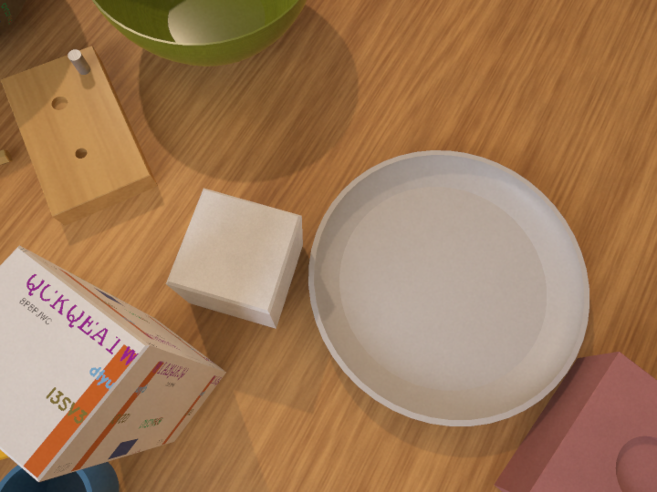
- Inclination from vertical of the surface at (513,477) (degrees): 0 deg
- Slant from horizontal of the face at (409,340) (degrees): 0 deg
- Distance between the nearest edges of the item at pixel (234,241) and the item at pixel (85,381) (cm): 1.8cm
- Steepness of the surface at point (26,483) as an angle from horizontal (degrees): 85 deg
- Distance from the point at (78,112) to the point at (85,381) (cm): 22.6cm
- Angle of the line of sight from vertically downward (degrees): 17 deg
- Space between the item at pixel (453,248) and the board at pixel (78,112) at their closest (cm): 10.6cm
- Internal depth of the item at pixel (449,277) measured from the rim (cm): 1.4cm
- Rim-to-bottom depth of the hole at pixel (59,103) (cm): 0.3cm
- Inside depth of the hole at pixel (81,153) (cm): 0.5cm
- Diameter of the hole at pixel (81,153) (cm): 0.7cm
